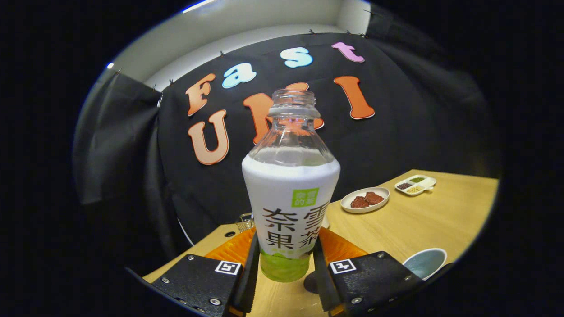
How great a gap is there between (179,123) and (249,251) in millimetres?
1066

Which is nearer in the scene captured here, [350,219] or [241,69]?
[350,219]

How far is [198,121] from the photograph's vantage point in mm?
787

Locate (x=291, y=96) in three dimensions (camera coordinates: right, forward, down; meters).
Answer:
(0.005, 0.079, -0.042)

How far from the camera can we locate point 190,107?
82.3cm

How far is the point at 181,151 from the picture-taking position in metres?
0.78

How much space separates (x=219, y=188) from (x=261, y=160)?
75.4cm

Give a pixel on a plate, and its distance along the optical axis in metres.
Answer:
(365, 200), 0.455 metres

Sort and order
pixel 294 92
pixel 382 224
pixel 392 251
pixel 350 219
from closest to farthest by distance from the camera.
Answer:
pixel 294 92
pixel 392 251
pixel 382 224
pixel 350 219

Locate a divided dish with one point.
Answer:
[415, 184]

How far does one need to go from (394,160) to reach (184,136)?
1247 mm

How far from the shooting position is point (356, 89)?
2.178 ft

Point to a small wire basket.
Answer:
(246, 221)

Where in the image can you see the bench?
(413, 227)

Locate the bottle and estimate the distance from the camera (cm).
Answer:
[291,195], 7.0 cm

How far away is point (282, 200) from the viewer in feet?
0.23

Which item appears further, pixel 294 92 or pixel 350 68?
pixel 350 68

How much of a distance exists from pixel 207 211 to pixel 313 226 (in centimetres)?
86.6

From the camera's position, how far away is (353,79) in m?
0.67

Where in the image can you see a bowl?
(425, 263)

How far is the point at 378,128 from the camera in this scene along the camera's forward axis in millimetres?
641

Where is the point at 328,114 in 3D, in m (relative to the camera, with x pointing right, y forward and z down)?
(0.224, 0.668, -0.248)

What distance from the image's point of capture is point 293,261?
0.311ft
